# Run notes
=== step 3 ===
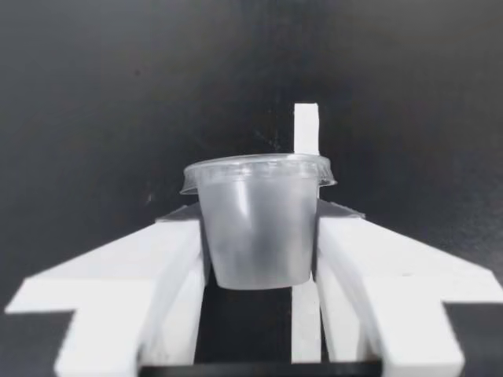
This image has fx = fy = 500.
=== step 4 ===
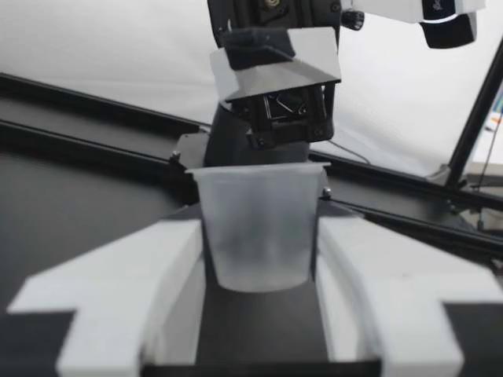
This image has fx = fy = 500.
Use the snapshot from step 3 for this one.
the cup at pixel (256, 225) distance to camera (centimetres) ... 10.5
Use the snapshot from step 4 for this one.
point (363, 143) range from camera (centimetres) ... 88.2
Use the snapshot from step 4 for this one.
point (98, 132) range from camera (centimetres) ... 66.9
